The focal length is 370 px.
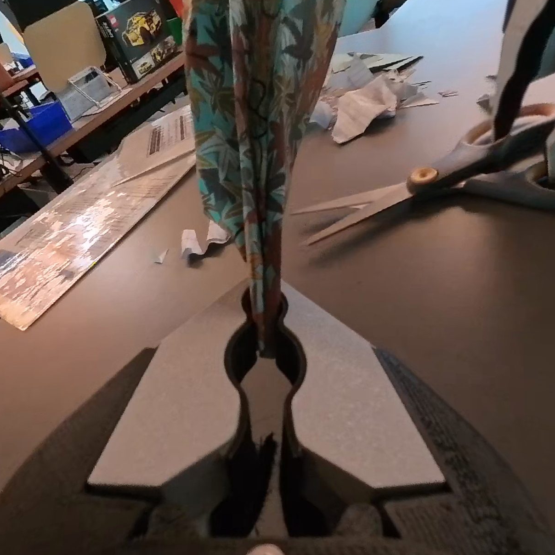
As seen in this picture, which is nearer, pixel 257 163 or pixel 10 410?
pixel 257 163

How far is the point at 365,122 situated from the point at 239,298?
30.3 centimetres

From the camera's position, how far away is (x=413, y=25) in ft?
1.776

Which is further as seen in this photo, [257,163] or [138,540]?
[257,163]

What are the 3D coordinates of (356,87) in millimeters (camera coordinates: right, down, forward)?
(83, -195, 418)

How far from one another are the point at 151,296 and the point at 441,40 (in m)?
0.440

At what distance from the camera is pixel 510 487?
62mm

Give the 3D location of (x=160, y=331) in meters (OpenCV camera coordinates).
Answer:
(-0.083, 0.040, 0.256)

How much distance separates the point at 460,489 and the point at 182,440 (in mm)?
51

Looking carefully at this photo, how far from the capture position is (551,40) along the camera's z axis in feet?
0.778

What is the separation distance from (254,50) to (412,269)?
0.510ft

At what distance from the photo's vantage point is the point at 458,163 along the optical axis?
25.7 centimetres

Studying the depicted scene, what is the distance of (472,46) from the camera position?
421mm

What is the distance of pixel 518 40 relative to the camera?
0.773ft

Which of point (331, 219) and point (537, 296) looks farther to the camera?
point (331, 219)

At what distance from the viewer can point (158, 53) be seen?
1.952m

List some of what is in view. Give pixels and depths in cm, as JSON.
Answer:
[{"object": "teal leaf-patterned sheet", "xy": [258, 67], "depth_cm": 10.7}, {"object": "scissors", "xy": [497, 172], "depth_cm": 25.5}, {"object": "glossy printed sheet", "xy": [77, 219], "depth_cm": 45.5}]

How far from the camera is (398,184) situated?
288 millimetres
